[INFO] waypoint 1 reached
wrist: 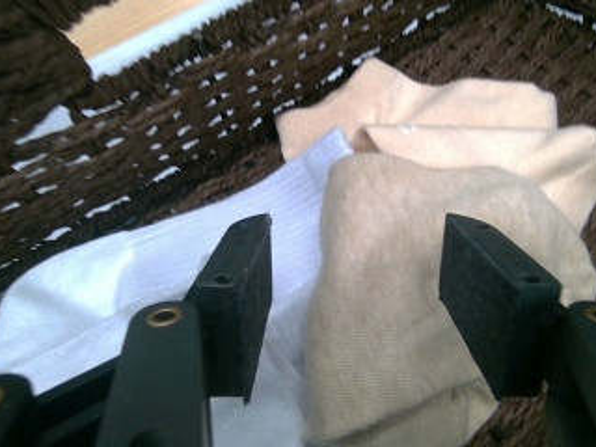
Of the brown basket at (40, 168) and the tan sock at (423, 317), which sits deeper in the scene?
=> the brown basket
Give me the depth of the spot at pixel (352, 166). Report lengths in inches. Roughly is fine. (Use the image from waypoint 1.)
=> approx. 5 inches
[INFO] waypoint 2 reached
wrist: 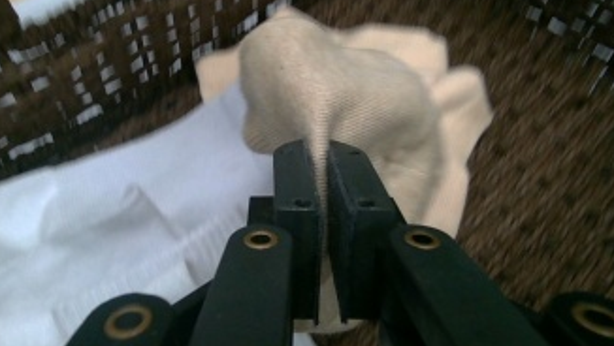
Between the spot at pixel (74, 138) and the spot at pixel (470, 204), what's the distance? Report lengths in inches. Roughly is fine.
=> approx. 7 inches
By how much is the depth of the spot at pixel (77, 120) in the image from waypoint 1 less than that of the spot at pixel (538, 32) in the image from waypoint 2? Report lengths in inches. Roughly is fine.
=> 4 inches
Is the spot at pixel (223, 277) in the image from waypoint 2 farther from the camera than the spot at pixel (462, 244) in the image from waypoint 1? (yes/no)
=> no
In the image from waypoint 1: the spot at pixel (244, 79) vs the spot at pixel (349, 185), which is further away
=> the spot at pixel (244, 79)
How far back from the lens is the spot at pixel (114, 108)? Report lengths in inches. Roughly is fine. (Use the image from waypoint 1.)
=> approx. 6 inches
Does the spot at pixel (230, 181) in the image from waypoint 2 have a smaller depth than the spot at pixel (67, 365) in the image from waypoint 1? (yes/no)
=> no
